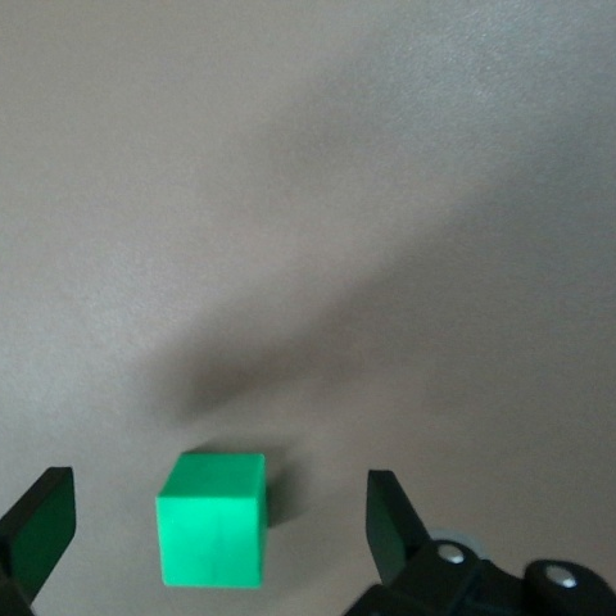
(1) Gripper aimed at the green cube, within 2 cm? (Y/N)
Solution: Y
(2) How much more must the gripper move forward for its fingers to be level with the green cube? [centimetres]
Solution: 1.4 cm
